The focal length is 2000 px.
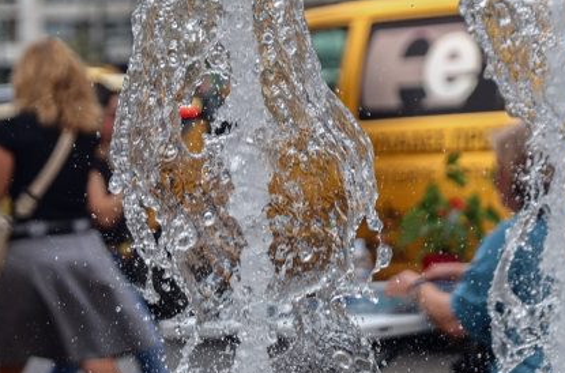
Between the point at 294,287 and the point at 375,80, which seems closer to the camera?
the point at 294,287

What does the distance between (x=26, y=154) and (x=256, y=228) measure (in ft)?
7.92

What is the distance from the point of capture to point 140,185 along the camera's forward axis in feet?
17.8

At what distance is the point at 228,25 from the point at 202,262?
0.78 meters

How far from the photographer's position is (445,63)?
11.1 metres

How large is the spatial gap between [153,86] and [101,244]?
6.52 feet

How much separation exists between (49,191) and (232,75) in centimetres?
228

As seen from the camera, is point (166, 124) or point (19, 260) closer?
point (166, 124)

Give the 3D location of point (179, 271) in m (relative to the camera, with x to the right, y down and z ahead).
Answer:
(-0.28, 0.23, 5.39)

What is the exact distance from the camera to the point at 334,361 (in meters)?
5.48

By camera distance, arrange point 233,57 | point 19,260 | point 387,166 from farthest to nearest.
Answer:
point 387,166
point 19,260
point 233,57

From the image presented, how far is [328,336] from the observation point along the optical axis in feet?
17.9

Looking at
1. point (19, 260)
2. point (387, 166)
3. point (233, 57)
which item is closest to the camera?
point (233, 57)

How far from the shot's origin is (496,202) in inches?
371

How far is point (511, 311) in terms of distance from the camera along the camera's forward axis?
17.4 ft

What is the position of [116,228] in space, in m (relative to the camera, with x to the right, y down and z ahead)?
(-0.66, 0.16, 7.89)

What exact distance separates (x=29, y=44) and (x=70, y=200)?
2.27ft

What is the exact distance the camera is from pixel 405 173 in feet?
35.7

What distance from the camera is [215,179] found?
17.4 feet

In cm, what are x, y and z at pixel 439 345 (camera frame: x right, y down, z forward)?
(45, 46, 582)

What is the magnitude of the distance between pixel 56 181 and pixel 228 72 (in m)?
2.09

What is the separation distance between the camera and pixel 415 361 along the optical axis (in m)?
6.37
